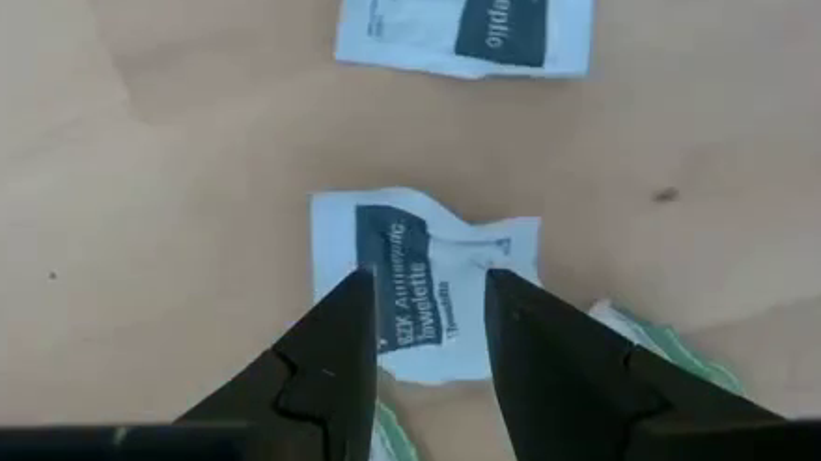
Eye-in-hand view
Work out how far left or right the white packet near (385,232) is from the claw. Answer in millimeters.
=> left by 7mm
How much approach distance remains between the fingertips and the white packet near (385,232)? Answer in millimeters.
=> approx. 35mm
